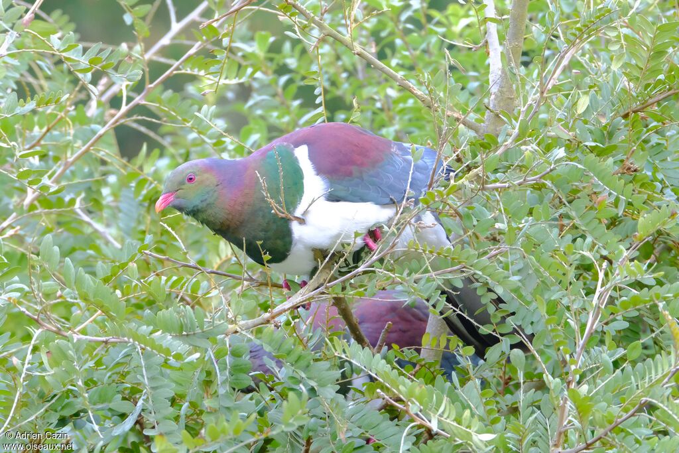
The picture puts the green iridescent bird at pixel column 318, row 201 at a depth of 1.48 m.
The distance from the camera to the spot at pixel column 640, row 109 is 1.40 m.
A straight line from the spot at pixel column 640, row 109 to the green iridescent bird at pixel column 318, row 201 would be 0.40 m long.
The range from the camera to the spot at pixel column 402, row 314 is 1.74 m.
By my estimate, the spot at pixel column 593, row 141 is 1.40 m from the camera.
